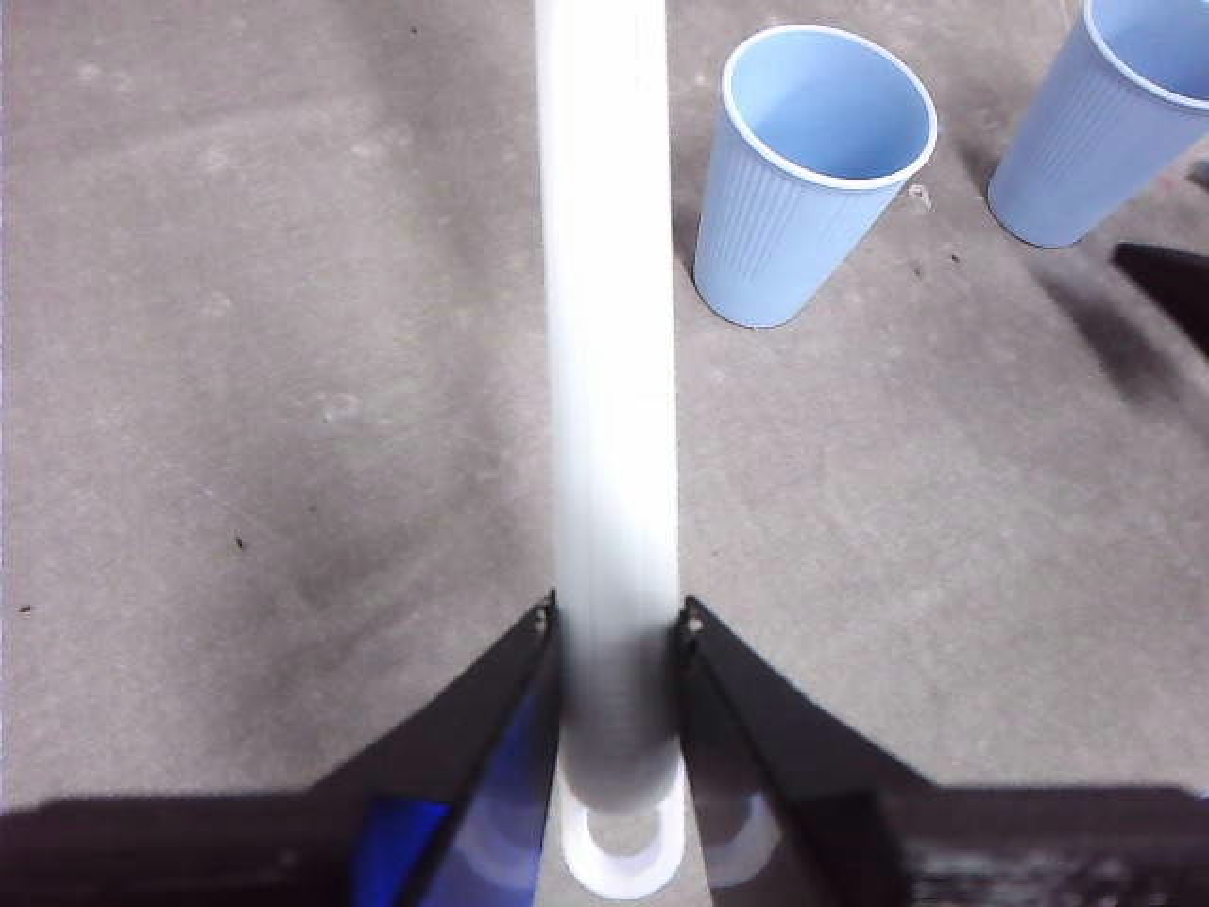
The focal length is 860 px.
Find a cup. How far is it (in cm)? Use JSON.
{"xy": [824, 131], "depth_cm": 37.5}
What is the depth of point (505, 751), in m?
0.093
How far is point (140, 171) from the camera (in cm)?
39.5
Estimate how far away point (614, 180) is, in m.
0.114
